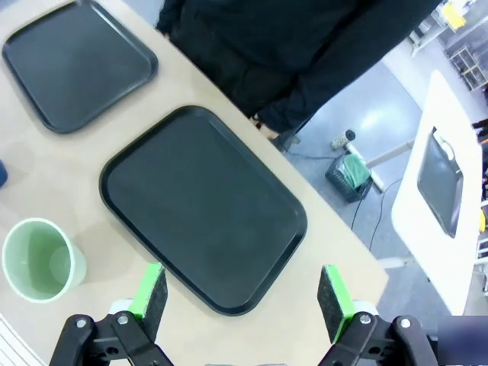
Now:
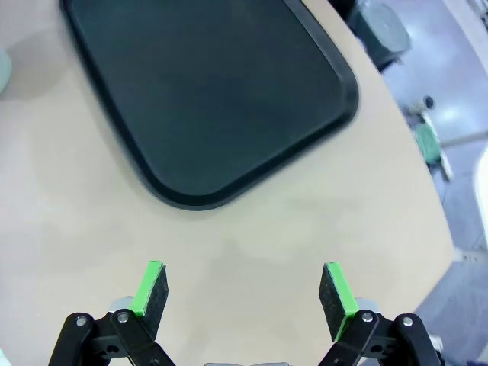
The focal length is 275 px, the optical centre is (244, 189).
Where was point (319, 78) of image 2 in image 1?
[282, 214]
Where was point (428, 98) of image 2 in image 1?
[349, 133]
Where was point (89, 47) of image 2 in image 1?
[143, 236]
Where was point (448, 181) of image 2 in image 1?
[381, 192]
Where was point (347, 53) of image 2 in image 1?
[293, 187]
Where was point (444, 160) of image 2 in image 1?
[374, 177]
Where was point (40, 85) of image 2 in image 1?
[116, 268]
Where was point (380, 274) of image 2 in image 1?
hidden
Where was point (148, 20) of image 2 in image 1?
[174, 207]
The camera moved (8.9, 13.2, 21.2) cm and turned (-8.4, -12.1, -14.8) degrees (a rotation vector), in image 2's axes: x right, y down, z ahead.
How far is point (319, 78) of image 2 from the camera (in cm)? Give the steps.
In image 1: (282, 214)
Lens distortion: too large to triangulate
Depth by eye ≈ 29.0 cm
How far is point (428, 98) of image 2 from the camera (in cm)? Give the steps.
In image 1: (349, 133)
Lens distortion: too large to triangulate
Depth by eye ≈ 116.6 cm
